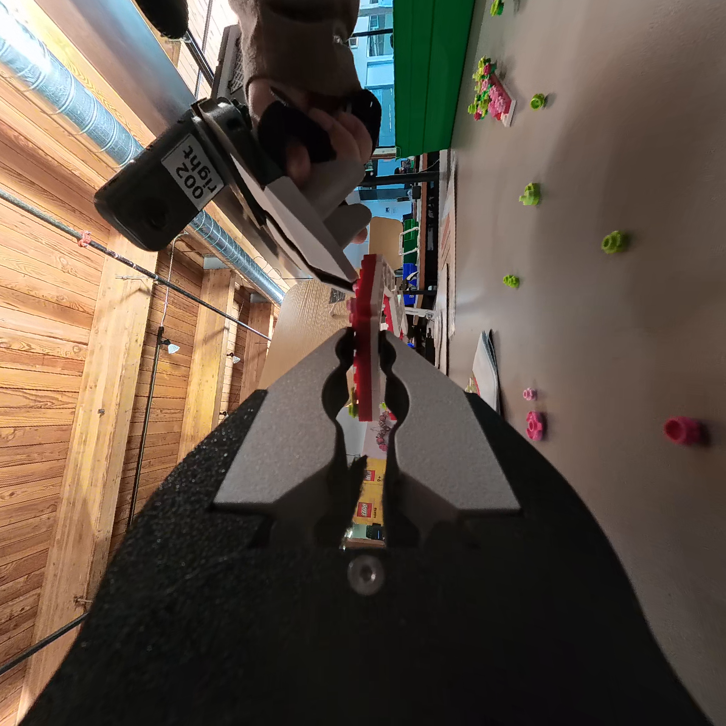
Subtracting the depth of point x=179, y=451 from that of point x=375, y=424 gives -117.9 inches.
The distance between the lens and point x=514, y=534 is 2.3 inches.
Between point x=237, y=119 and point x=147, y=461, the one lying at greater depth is point x=147, y=461.
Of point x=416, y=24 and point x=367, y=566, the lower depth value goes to point x=367, y=566.
